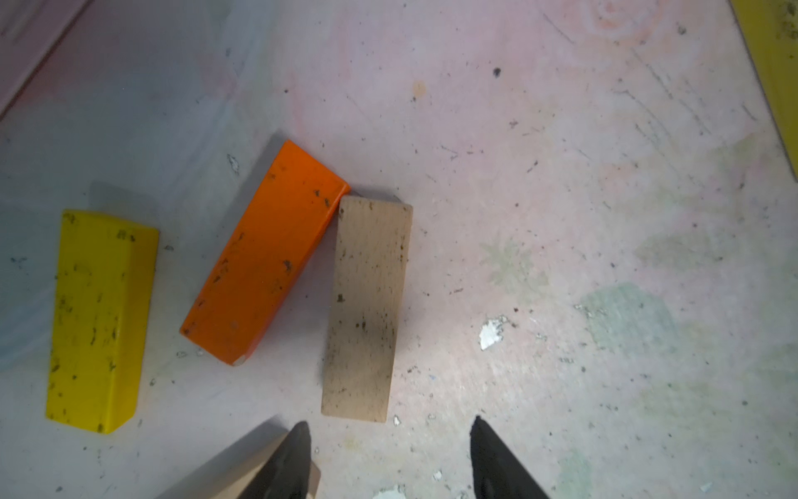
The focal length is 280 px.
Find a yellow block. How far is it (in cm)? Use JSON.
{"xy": [109, 248], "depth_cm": 11.2}
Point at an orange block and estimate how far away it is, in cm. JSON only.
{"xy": [275, 238], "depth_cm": 11.1}
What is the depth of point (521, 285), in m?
0.13
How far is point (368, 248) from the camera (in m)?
0.11
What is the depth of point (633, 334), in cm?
12.9
